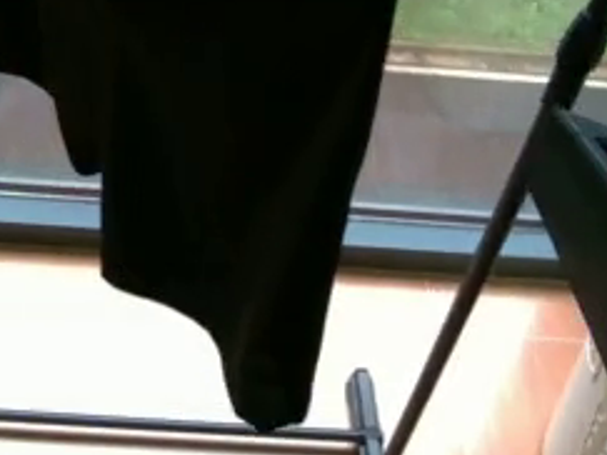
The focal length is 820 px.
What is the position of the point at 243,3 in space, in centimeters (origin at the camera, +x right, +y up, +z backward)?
(-3.8, 13.7, -49.0)

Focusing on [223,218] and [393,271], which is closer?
[223,218]

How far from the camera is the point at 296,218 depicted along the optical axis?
518 mm

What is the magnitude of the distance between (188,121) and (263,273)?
123 millimetres

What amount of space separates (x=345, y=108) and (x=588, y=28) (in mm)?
295

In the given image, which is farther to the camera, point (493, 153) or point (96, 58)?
point (493, 153)

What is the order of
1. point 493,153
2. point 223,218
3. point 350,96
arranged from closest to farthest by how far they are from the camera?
point 350,96 → point 223,218 → point 493,153

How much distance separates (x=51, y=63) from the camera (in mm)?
760

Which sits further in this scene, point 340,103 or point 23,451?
point 23,451

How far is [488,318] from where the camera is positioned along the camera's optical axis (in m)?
1.53

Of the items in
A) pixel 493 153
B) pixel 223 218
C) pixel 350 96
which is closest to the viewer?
pixel 350 96

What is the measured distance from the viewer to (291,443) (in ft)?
4.22

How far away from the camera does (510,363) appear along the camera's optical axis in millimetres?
1471

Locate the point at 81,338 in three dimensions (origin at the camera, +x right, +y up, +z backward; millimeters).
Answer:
(-373, -184, -1330)

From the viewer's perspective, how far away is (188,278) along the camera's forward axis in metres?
0.68

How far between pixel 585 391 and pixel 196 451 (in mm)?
551

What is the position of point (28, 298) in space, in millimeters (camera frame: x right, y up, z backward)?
(-475, -122, -1357)

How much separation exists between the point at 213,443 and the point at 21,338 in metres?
0.36

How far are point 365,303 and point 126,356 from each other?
439 mm

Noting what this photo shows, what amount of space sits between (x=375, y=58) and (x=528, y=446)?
3.450ft

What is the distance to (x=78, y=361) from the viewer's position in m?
1.30

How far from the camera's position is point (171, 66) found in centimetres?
56.6

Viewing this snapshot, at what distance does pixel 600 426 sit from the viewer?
1.12m
